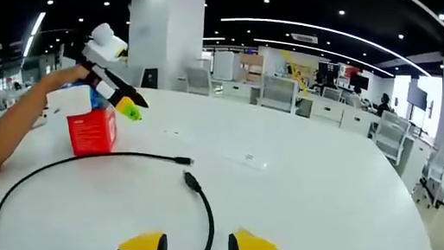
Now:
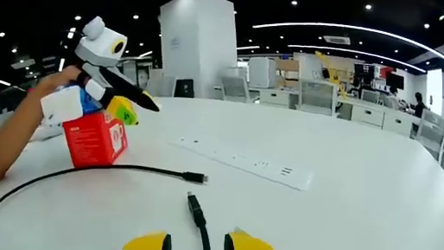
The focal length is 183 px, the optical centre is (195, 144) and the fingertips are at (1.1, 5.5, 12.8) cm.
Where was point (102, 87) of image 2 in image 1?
[111, 88]
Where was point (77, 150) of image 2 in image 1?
[79, 141]
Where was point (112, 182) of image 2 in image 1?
[112, 169]
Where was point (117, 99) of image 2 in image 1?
[125, 99]
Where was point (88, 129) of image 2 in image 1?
[91, 122]
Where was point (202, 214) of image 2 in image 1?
[197, 183]
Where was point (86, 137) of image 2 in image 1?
[89, 130]
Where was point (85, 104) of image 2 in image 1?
[92, 100]
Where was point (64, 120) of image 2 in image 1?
[70, 114]
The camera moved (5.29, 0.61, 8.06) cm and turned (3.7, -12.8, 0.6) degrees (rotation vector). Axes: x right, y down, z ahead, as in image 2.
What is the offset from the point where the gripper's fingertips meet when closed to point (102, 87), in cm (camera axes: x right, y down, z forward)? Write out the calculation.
In image 1: (111, 88)
Lens distortion: noticeable, but triangulation still works here
Without the rotation = (111, 88) rotated by (-3.7, 12.8, -0.6) degrees = (157, 105)
Disparity in x = 157 - 102 = 55 px
Pixels from centre = 157 - 195 = -38 px
Depth = (focal length × move right - pixels from centre × move ahead) / disparity = (183 × 5.29 - (-38) × 8.06) / 55 = (968.07 - (-306.28)) / 55 = 1274.35 / 55 = 23.2 cm
Right of the camera ≈ -13.6 cm
Down from the camera ≈ -8.3 cm
Offset = (right, down, depth) - fingertips = (-13.6, -8.3, 23.2) - (1.1, 5.5, 12.8) = (-14.7, -13.8, 10.4) cm
Between the fingers? no
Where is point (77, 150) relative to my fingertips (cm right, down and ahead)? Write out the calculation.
In image 1: (79, 141)
Lens distortion: noticeable, but triangulation still works here
Without the rotation = (79, 141) rotated by (-3.7, 12.8, -0.6) degrees = (130, 153)
Disparity in x = 130 - 77 = 53 px
Pixels from centre = 130 - 195 = -65 px
Depth = (focal length × move right - pixels from centre × move ahead) / disparity = (183 × 5.29 - (-65) × 8.06) / 53 = (968.07 - (-523.9)) / 53 = 1491.97 / 53 = 28.2 cm
Right of the camera ≈ -21.4 cm
Down from the camera ≈ 1.1 cm
Offset = (right, down, depth) - fingertips = (-21.4, 1.1, 28.2) - (1.1, 5.5, 12.8) = (-22.5, -4.4, 15.4) cm
Between the fingers? no
